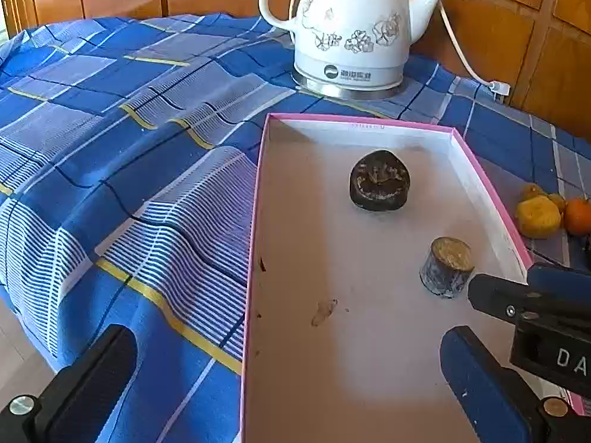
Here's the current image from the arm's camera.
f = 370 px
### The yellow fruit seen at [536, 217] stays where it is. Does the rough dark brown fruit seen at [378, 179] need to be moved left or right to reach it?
right

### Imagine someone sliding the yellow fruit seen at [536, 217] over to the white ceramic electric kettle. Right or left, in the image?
left

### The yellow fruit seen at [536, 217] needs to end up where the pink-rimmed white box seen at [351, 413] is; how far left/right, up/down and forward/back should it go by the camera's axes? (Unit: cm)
left 18.2 centimetres, then down 10.4 centimetres, then back 9.4 centimetres

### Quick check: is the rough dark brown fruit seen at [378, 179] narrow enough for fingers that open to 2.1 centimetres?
no

